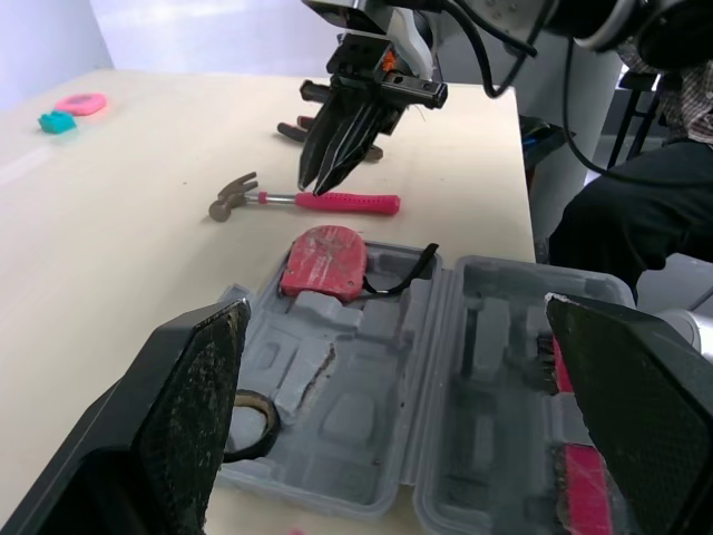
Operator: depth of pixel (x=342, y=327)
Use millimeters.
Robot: The camera is 287 millimeters from pixel (x=342, y=327).
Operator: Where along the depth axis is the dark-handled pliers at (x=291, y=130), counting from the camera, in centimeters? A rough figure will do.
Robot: Its depth is about 53 centimeters.
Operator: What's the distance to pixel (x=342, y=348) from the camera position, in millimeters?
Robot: I'd estimate 274 millimeters.
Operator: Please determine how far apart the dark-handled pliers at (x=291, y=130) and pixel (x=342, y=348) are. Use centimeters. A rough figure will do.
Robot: I get 34 centimeters.
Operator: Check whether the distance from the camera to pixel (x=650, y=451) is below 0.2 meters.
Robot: Yes.
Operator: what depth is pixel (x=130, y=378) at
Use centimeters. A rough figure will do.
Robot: 6 centimeters, roughly.
